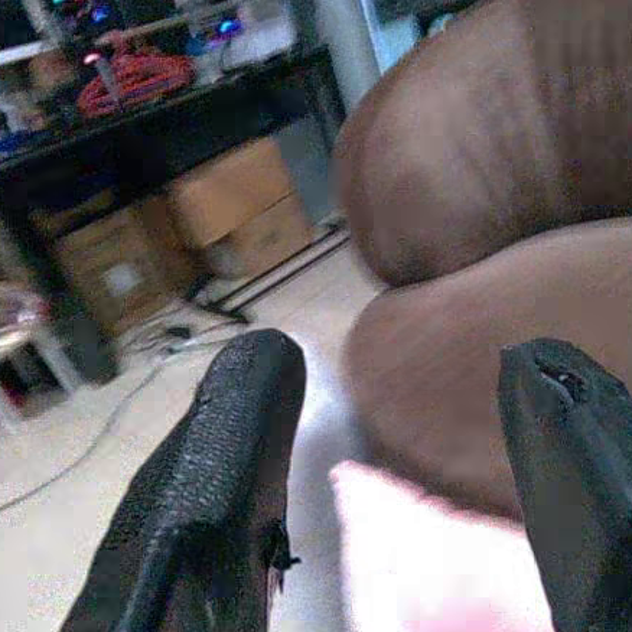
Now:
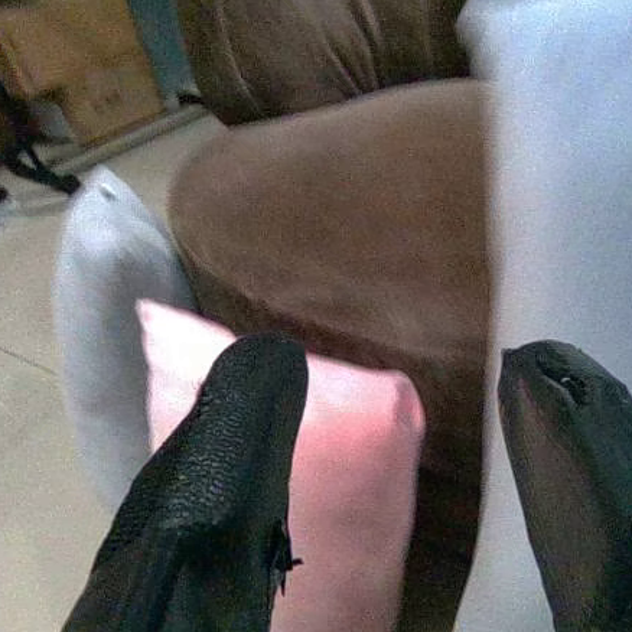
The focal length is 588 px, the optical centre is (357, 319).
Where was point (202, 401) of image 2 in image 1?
on the gripper
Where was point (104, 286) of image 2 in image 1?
[300, 455]
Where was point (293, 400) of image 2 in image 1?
on the gripper
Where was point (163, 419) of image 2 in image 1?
[357, 577]
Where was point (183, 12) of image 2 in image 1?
[345, 210]
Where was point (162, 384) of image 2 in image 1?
[355, 546]
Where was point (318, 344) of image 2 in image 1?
[485, 513]
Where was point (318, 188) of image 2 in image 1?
[473, 369]
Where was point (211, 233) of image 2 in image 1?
[384, 408]
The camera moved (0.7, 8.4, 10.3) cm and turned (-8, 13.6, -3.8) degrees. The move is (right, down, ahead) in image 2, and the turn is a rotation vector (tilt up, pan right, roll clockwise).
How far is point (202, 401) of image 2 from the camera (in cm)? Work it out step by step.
Match in image 1: it moves with the camera, so can't triangulate
Estimated depth: about 7.4 cm
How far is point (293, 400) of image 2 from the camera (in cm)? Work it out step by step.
Match in image 1: it moves with the camera, so can't triangulate
Estimated depth: about 8.1 cm
